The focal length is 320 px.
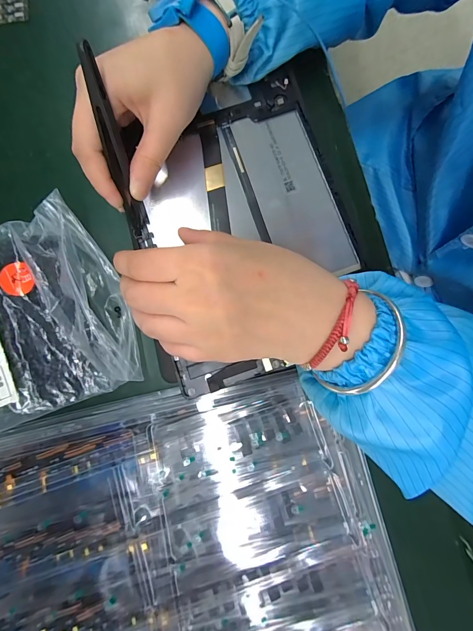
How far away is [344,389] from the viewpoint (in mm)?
181

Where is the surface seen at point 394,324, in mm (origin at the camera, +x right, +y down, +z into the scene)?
(83, 1, 172)

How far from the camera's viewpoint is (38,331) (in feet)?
0.751

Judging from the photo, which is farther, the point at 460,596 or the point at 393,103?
the point at 393,103

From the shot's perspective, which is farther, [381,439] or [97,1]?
[97,1]

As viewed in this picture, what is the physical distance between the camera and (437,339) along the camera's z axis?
0.170m

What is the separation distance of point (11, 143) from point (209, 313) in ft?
0.765

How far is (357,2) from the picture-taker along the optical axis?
0.635 ft

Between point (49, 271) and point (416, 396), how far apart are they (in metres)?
0.237

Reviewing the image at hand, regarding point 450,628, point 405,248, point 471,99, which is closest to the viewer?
point 471,99

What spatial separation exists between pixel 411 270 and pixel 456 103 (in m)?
0.201

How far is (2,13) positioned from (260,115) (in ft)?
0.831

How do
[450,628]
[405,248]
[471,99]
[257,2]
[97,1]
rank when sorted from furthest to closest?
[405,248]
[450,628]
[97,1]
[471,99]
[257,2]

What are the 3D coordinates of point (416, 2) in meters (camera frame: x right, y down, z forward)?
(0.148, -0.257, 0.217)

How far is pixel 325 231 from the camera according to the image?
21.9cm

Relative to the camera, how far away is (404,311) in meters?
0.177

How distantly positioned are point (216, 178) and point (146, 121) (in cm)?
6.5

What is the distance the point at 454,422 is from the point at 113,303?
21.9 centimetres

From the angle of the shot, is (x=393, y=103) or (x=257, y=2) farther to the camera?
(x=393, y=103)

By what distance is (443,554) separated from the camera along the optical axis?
1.201 feet

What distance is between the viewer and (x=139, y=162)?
174 mm

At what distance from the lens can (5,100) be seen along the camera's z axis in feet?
0.762

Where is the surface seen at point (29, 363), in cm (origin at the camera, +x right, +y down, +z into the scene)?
(-14.8, 2.9, 23.0)
